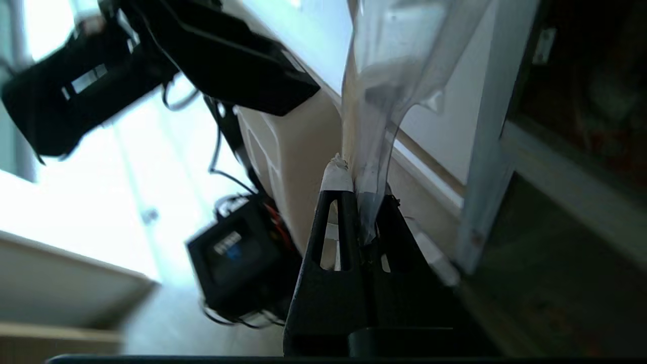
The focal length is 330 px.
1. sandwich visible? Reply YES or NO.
NO
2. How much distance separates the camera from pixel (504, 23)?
0.290 meters
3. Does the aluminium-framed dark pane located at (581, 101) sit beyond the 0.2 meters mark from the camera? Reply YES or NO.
YES
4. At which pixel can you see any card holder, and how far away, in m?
No card holder in view
